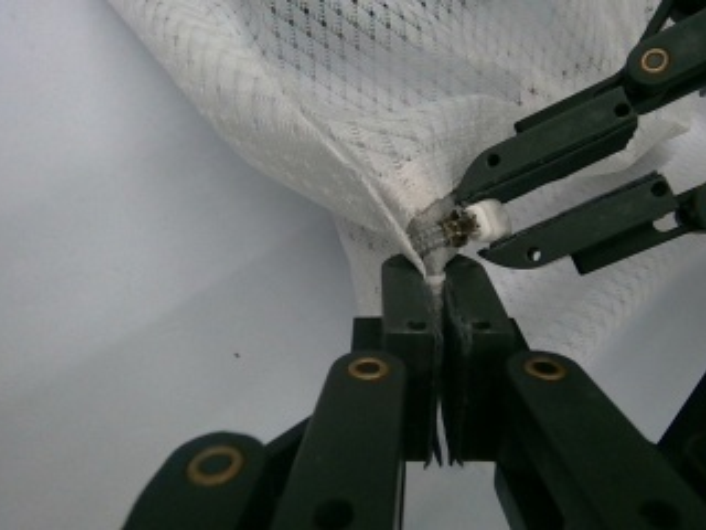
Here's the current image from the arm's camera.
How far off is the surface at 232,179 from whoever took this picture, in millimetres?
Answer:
around 182 mm
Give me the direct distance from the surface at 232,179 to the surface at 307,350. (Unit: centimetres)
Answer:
around 7.1 cm
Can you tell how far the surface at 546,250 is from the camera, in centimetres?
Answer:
around 10.1 cm
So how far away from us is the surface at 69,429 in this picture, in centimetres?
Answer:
around 13.6 cm
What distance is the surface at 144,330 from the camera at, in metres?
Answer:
around 0.152 m
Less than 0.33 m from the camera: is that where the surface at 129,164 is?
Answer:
yes
